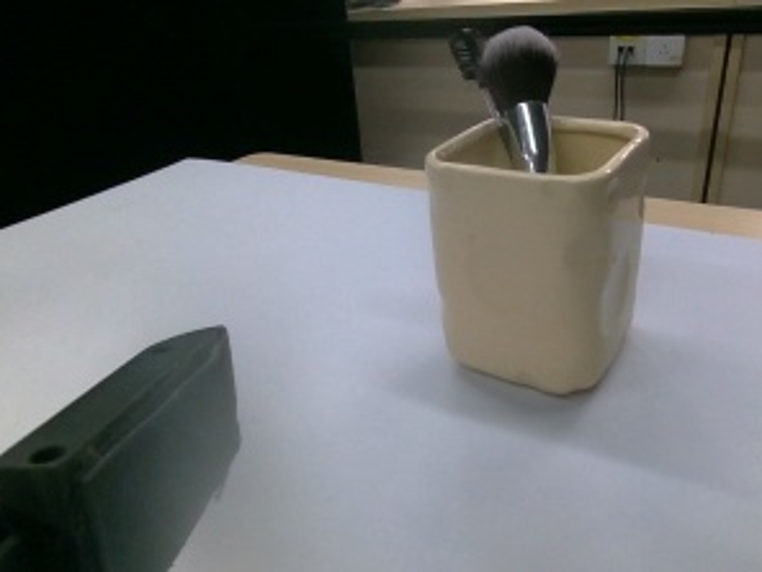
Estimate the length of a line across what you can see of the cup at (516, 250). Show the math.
True span ≈ 9.4 cm
Edges: (433, 242), (638, 262)
Span in the image = √((638 − 433)² + (262 − 242)²) = 206 px
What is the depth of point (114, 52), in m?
1.191
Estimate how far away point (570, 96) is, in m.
1.464
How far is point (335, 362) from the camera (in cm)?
30.3
